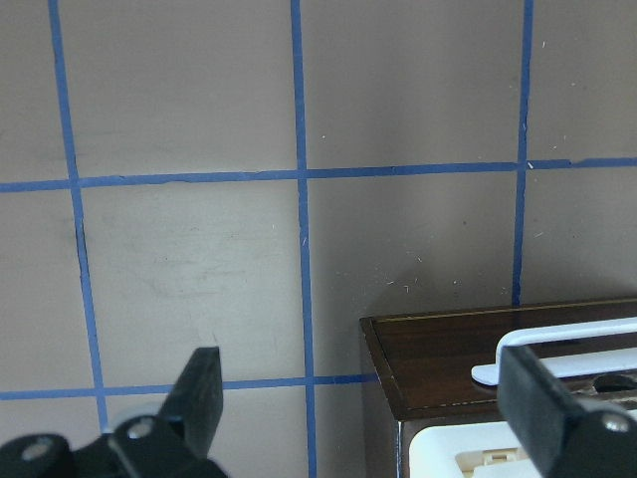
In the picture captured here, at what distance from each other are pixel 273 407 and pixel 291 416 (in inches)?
0.93

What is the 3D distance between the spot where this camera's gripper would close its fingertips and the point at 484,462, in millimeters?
226

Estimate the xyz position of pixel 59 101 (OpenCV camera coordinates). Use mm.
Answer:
(-272, -139, 472)

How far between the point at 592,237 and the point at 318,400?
1.193ft

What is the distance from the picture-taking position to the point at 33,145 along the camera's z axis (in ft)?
1.569

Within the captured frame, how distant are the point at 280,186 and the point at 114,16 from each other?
234mm

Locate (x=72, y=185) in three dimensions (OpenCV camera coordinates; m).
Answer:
(-0.266, -0.055, 0.487)

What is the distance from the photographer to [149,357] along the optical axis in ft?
1.710

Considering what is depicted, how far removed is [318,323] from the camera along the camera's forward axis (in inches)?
20.63

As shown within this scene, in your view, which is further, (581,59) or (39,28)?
(581,59)

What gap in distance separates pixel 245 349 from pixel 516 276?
0.317m

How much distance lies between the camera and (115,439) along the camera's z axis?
9.4 cm

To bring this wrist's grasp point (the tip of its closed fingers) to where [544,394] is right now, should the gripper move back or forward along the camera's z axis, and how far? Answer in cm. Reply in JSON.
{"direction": "back", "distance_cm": 4.8}

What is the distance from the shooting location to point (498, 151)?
50.3 centimetres

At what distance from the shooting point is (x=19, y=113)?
0.472 m

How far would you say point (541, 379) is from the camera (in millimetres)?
117

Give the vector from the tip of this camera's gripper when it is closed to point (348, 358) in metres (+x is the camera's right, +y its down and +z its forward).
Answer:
(0.014, 0.099, 0.373)

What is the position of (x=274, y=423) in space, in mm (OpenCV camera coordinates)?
(-61, 217, 542)

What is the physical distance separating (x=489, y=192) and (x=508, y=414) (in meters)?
0.407

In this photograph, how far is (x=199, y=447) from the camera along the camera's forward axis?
11.5cm

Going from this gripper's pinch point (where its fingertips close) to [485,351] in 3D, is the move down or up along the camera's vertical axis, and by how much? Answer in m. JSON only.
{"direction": "down", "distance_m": 0.067}

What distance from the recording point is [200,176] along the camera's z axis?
492 mm

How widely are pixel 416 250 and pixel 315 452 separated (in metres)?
0.268

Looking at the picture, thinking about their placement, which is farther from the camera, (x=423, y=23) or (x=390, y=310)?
(x=390, y=310)
